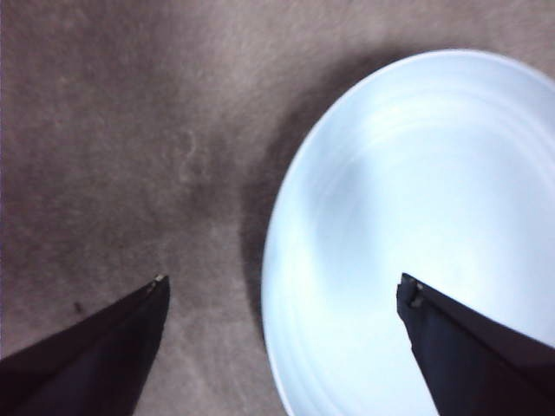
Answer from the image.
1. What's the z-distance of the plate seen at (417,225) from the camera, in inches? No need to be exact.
8
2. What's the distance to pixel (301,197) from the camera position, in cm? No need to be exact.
17
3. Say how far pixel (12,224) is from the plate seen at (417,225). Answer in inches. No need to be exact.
7
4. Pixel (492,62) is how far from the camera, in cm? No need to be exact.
18
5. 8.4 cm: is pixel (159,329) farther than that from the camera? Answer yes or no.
yes
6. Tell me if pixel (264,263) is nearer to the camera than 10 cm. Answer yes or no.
no
